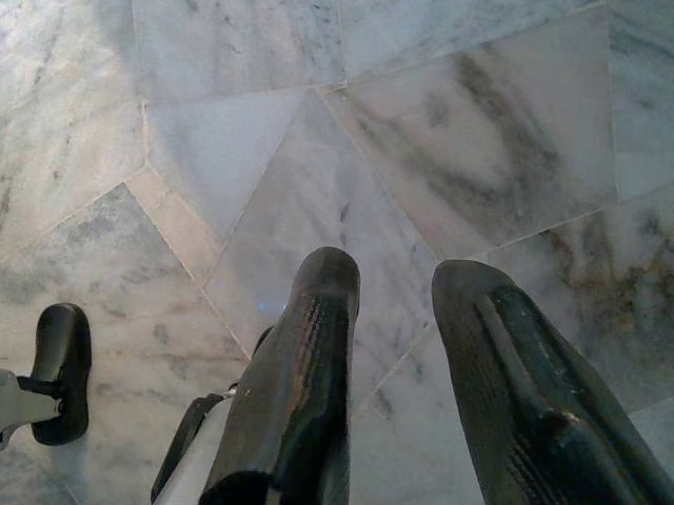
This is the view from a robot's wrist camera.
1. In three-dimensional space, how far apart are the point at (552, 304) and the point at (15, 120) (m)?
Approx. 0.900 meters
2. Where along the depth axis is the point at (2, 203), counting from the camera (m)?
Approx. 0.646 meters
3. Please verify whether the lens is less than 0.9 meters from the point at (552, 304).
Yes
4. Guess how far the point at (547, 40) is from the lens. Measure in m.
Approx. 0.704 meters
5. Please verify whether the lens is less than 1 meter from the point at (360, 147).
Yes
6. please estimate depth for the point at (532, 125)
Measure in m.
Approx. 0.700 meters
